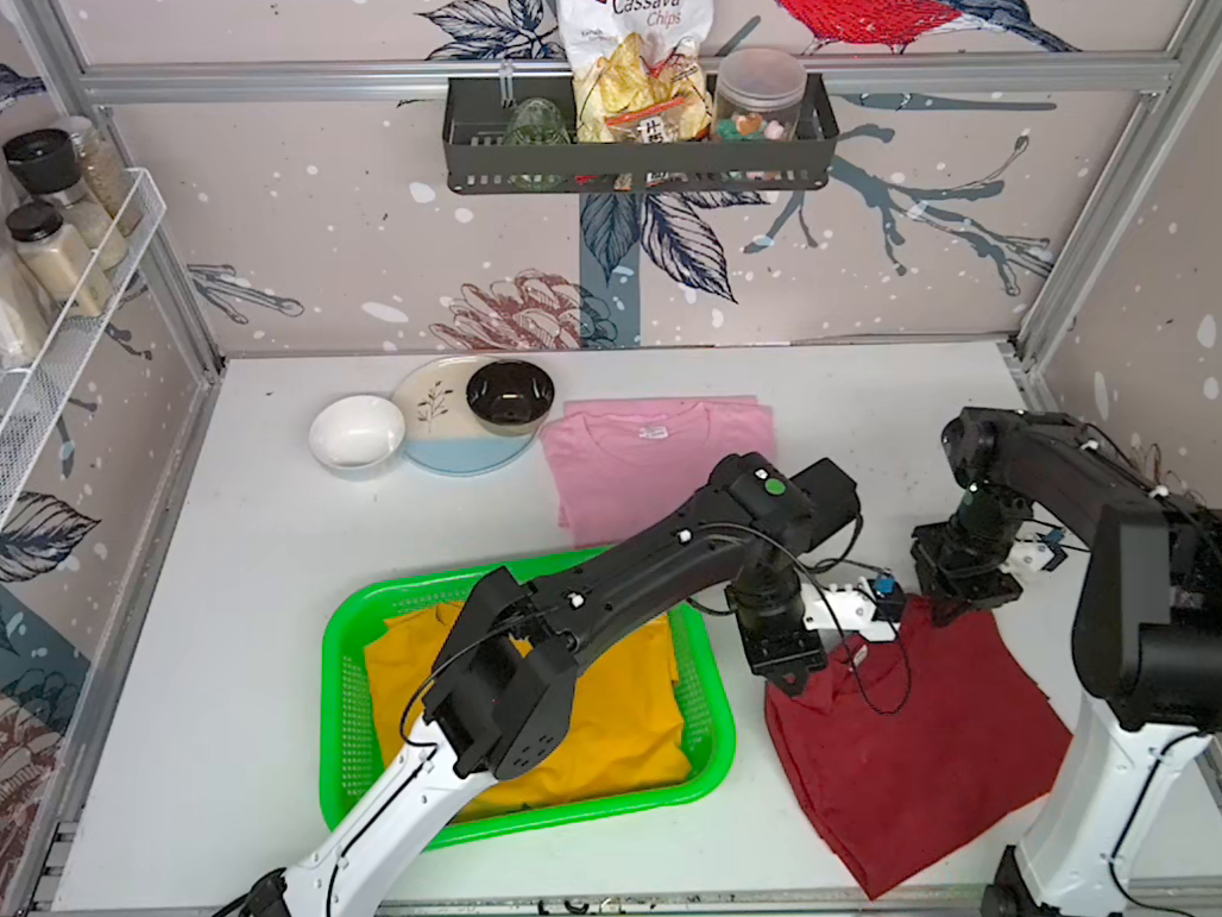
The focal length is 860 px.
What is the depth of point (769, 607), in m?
0.742
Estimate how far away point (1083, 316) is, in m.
1.176
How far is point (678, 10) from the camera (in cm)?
85.5
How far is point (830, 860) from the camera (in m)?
0.804
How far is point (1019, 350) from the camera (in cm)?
126.3
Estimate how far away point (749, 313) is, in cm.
125.9
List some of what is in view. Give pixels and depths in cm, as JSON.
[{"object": "clear candy container", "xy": [762, 89], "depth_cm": 83.2}, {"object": "black bowl", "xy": [510, 395], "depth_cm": 114.6}, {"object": "green jar on shelf", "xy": [537, 118], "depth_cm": 92.0}]
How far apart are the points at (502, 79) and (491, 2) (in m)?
0.086
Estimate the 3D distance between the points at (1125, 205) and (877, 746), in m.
0.722
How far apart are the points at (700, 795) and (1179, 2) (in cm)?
94.9
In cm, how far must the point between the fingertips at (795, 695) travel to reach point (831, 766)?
8.2
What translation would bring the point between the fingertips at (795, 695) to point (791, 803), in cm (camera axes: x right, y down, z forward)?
-0.3, 10.8, 0.8
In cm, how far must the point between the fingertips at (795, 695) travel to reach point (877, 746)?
11.5
